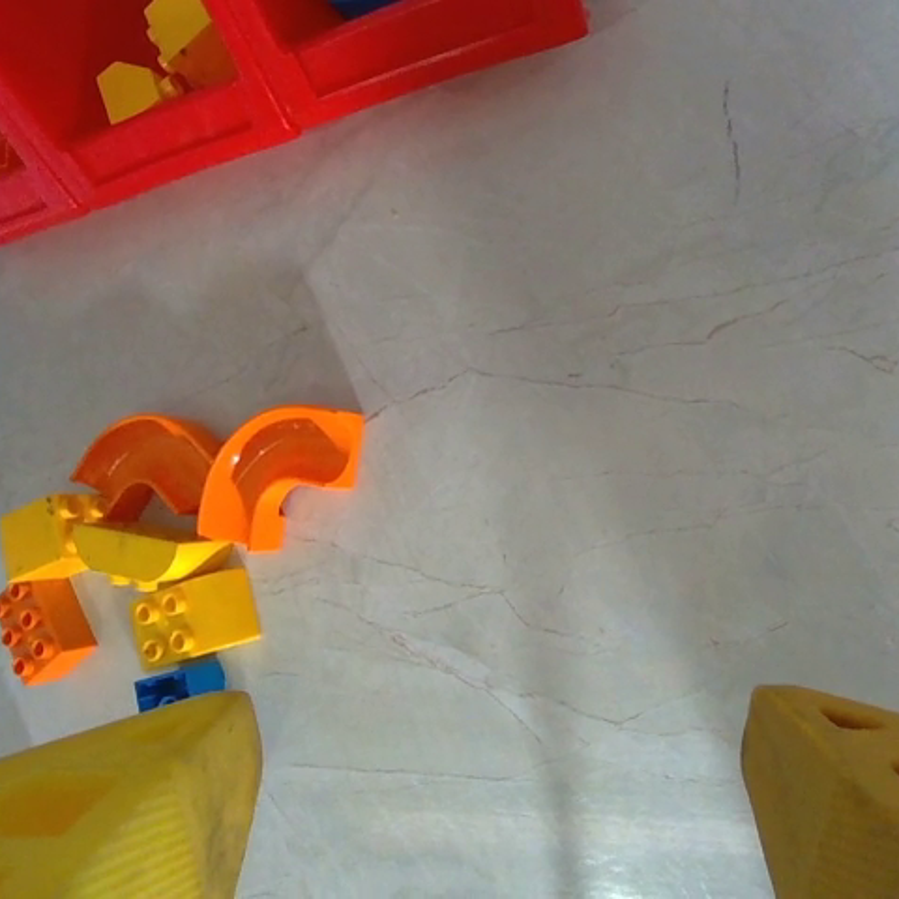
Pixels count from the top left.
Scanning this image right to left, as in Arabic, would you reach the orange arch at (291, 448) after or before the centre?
after
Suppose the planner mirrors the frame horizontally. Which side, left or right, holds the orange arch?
right
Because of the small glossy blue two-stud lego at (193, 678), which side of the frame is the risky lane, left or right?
left
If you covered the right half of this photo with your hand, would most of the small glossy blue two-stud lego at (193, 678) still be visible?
yes
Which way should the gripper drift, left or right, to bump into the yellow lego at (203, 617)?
left
